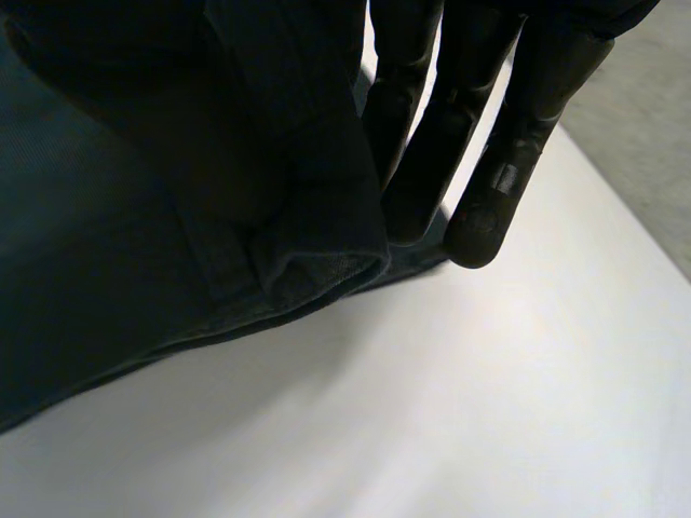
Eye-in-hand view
The distance between the lens and the surface at x=364, y=465 is 27 cm.
The straight-line distance between the surface at x=465, y=461 and the surface at x=224, y=424 is 18 cm.
The surface at x=633, y=154 and the surface at x=364, y=465 are 56 cm apart.
Measured from the camera, the surface at x=398, y=424 is 29 cm away.
In this image, the depth of the surface at x=488, y=369 is roughly 34 cm.
The distance of the surface at x=398, y=424 from the surface at x=607, y=87 is about 54 cm.
